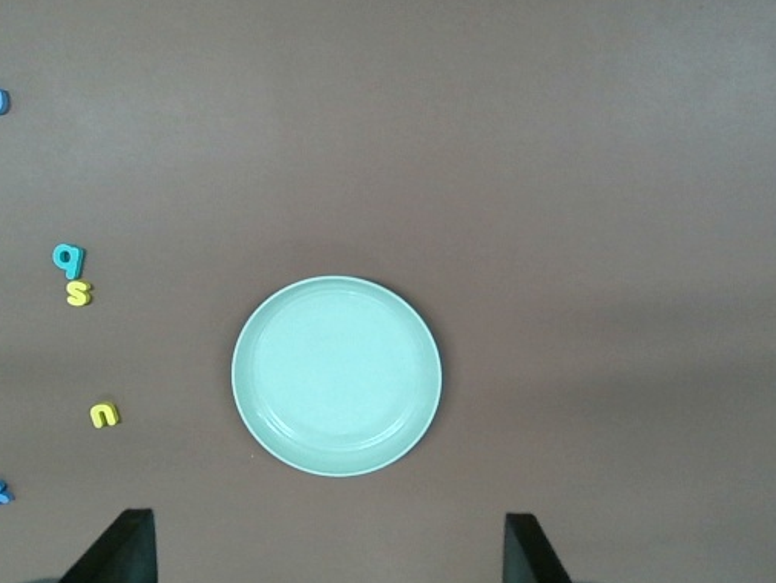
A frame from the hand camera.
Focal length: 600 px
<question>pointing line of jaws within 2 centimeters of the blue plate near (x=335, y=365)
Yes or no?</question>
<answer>no</answer>
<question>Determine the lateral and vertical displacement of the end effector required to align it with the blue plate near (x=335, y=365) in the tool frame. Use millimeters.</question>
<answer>left: 24, down: 42</answer>
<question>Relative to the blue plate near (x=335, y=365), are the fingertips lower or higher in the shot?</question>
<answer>lower</answer>
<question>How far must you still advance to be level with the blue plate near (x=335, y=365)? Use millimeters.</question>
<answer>414</answer>
